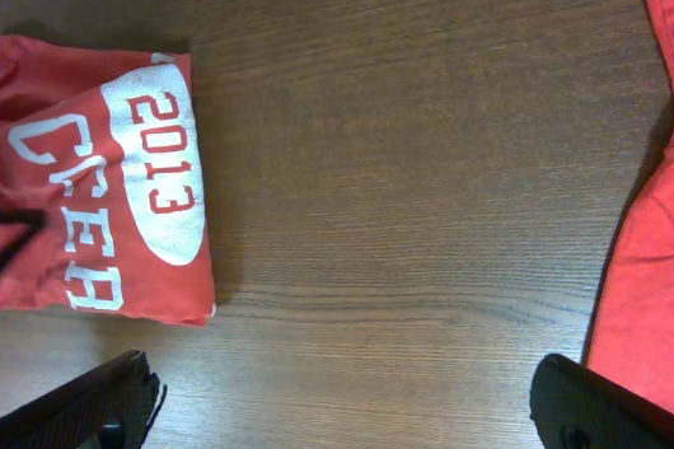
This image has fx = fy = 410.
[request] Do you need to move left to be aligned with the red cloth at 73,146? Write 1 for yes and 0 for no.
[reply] 1
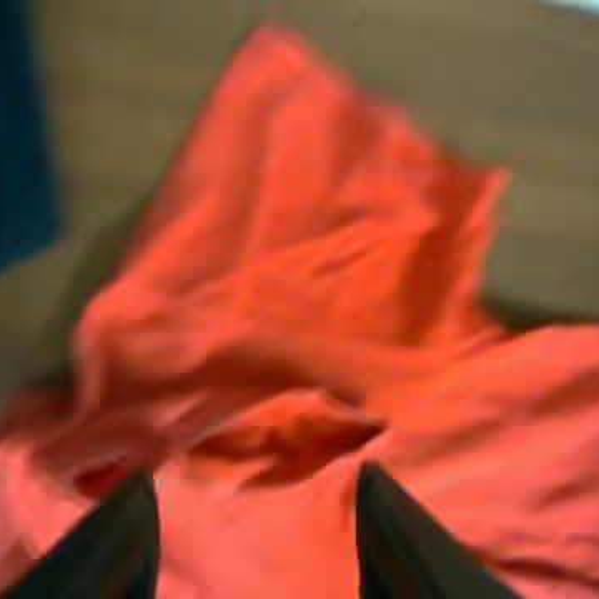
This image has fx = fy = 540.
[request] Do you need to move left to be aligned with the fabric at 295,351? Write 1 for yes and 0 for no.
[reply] 0
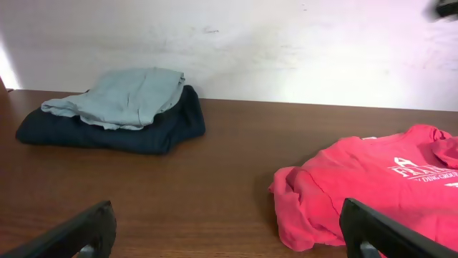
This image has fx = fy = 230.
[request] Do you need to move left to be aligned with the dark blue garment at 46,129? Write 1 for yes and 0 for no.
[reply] 1
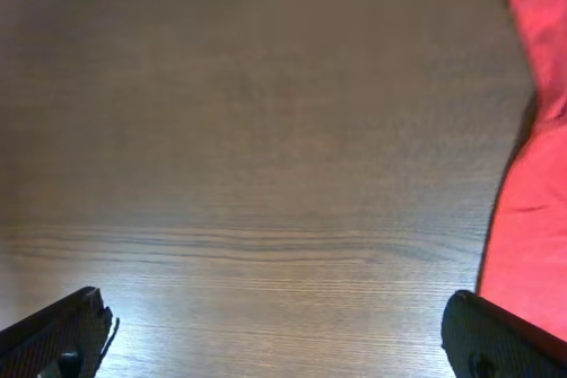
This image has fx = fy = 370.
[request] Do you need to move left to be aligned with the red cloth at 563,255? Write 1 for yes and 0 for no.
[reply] 0
